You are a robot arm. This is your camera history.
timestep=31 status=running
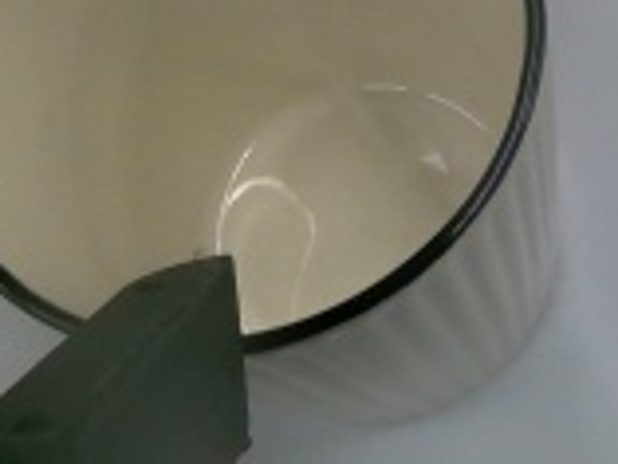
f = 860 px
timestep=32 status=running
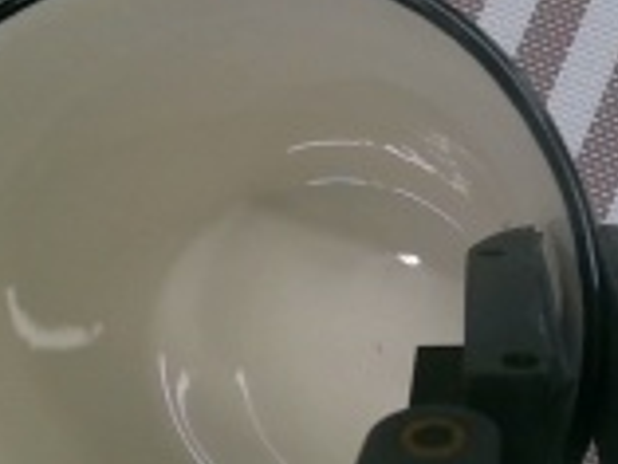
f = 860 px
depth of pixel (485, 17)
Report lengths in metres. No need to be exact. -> 0.20 metres
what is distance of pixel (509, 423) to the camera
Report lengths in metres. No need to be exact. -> 0.07 metres
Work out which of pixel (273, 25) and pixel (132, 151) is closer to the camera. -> pixel (273, 25)
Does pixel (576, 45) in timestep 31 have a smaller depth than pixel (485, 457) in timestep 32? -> no
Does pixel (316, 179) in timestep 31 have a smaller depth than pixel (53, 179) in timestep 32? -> no
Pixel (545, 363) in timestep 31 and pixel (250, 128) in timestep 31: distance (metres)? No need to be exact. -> 0.09 metres
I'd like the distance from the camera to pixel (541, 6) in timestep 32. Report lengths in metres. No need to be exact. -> 0.20 metres
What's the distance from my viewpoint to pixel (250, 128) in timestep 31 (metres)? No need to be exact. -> 0.22 metres
